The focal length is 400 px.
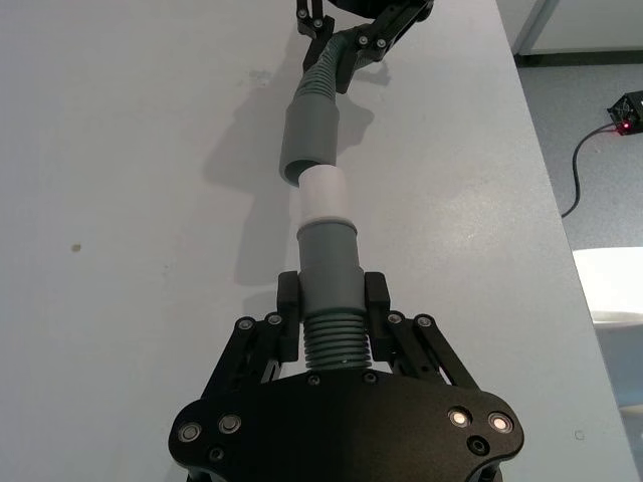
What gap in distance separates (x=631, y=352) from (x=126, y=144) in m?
0.657

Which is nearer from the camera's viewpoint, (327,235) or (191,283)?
(327,235)

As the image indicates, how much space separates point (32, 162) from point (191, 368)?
0.161 metres

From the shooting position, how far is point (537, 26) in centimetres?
91.9

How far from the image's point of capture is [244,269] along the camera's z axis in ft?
0.706

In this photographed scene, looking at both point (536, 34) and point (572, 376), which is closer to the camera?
point (572, 376)

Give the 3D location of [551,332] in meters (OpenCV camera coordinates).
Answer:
(0.124, 0.049, 0.210)

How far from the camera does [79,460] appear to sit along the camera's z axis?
0.174 meters

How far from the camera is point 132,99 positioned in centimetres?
25.7

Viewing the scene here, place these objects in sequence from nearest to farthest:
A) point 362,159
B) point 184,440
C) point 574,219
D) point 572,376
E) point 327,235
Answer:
point 184,440 < point 327,235 < point 572,376 < point 362,159 < point 574,219

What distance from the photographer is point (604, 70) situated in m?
1.034

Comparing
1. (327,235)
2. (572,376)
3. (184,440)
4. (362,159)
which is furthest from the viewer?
(362,159)

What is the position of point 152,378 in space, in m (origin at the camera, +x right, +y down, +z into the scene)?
(-0.081, 0.066, 0.190)

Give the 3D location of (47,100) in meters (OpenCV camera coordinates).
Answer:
(-0.177, -0.092, 0.254)

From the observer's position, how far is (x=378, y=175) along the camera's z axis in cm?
24.5

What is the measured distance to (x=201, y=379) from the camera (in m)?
0.191

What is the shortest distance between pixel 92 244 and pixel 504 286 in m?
0.229

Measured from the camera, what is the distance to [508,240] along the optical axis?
0.231m

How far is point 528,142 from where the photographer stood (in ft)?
0.851

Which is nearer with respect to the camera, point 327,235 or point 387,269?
point 327,235

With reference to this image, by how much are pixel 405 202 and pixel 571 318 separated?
0.364ft

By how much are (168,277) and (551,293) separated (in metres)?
0.211

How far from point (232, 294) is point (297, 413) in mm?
114
